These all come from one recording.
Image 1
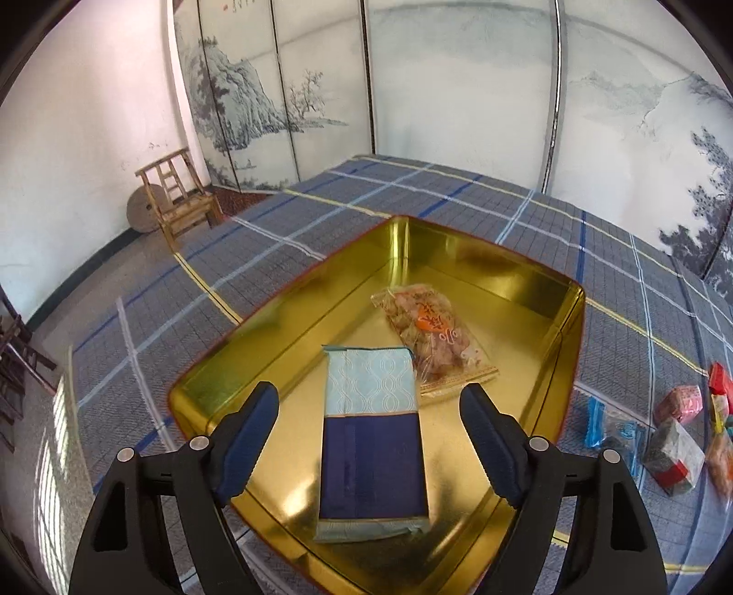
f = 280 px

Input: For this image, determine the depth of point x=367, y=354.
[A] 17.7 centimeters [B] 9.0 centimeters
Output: [A] 17.7 centimeters
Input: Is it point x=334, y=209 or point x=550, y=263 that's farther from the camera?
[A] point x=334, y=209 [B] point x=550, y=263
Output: [A] point x=334, y=209
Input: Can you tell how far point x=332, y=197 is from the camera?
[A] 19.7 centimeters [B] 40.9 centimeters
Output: [B] 40.9 centimeters
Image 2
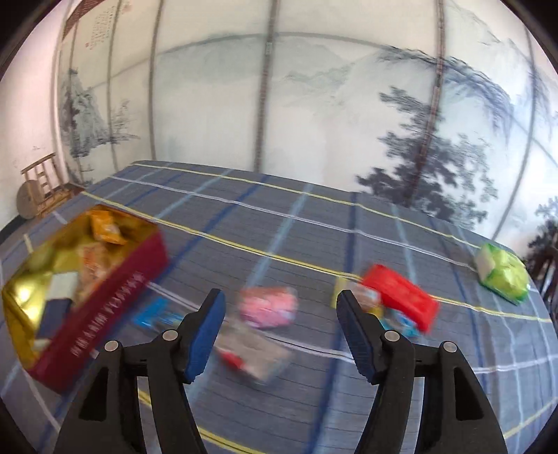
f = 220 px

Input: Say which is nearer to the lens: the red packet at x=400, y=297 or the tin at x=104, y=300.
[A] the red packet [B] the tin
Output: [B] the tin
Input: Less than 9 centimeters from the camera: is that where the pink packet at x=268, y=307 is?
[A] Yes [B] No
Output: [B] No
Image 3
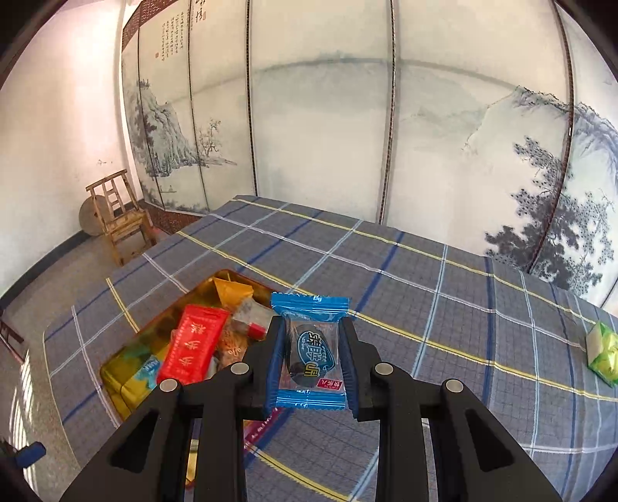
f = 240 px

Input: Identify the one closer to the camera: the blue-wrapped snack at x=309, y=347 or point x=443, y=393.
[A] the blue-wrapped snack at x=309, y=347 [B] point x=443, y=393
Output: [B] point x=443, y=393
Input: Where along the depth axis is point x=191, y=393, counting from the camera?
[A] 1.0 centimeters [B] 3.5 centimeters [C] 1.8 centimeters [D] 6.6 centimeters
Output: [D] 6.6 centimeters
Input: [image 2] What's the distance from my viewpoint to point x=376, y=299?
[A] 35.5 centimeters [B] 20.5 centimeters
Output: [B] 20.5 centimeters
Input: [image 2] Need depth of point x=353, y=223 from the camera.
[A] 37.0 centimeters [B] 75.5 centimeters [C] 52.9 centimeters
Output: [A] 37.0 centimeters
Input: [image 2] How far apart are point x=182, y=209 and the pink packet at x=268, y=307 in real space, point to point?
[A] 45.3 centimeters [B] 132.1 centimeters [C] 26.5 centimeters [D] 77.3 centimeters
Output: [C] 26.5 centimeters
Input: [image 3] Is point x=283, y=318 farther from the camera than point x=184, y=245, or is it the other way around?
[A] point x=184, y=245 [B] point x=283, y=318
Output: [A] point x=184, y=245
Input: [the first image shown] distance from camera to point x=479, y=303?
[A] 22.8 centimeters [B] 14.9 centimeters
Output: [A] 22.8 centimeters
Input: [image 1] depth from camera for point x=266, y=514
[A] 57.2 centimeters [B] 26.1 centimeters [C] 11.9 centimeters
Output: [C] 11.9 centimeters
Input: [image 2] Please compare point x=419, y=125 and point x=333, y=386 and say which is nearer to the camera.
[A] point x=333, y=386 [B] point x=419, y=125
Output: [A] point x=333, y=386
